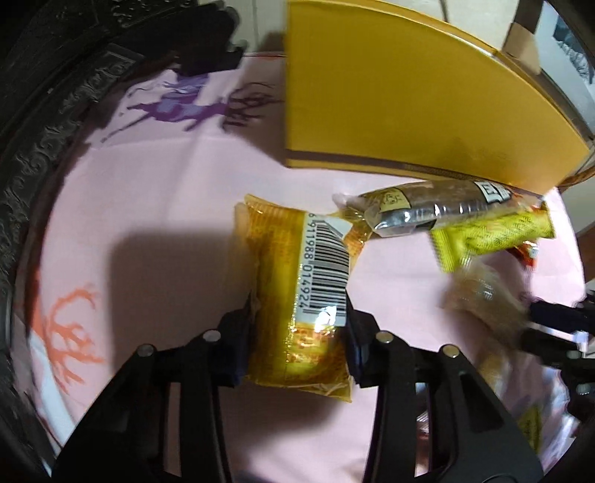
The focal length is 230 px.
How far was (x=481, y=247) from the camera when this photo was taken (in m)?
0.13

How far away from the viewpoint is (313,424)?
0.330 feet

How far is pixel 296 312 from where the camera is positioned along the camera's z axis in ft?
0.29

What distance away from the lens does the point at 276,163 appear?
17.5cm

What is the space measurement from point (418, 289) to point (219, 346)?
0.13 metres

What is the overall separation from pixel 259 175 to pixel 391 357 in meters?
0.15

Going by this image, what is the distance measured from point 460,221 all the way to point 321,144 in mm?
114

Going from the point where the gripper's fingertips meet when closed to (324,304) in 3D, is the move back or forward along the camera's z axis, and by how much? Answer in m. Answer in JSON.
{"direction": "back", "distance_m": 0.040}

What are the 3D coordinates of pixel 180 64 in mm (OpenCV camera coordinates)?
(-174, -257, 236)

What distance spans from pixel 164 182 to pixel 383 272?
0.604 feet

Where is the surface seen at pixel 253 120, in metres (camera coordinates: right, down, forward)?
(-0.042, -0.113, 0.199)

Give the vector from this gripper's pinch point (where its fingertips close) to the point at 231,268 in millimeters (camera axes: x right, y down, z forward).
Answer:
(-41, -15, 9)

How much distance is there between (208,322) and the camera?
125mm

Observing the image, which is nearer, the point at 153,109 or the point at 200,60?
the point at 153,109

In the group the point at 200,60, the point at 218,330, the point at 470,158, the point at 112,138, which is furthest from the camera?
the point at 200,60

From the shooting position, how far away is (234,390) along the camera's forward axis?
4.26 inches

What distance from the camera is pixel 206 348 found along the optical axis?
7.0cm

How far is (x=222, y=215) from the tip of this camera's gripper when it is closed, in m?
0.08

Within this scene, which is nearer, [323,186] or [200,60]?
[323,186]

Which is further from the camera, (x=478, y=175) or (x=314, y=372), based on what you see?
(x=478, y=175)

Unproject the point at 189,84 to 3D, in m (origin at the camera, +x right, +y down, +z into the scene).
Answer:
(-0.148, -0.211, 0.239)

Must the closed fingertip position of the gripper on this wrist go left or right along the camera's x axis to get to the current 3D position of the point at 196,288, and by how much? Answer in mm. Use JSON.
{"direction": "left", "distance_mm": 63}

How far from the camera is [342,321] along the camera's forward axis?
91mm

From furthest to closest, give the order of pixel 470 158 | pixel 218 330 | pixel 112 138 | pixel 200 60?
pixel 200 60, pixel 112 138, pixel 470 158, pixel 218 330

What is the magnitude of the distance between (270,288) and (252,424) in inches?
3.56

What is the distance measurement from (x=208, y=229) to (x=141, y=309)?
7.6cm

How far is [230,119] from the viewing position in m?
0.20
